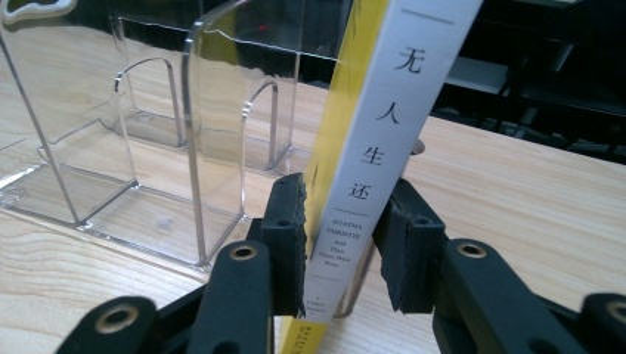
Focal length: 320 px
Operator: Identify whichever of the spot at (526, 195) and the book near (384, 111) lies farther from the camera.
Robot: the spot at (526, 195)
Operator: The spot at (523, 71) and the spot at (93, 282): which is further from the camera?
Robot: the spot at (523, 71)
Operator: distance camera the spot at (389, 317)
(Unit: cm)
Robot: 16.9 cm
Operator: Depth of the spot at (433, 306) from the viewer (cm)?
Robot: 7.4 cm
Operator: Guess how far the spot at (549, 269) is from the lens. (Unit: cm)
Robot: 20.9 cm
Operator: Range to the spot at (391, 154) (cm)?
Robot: 6.8 cm
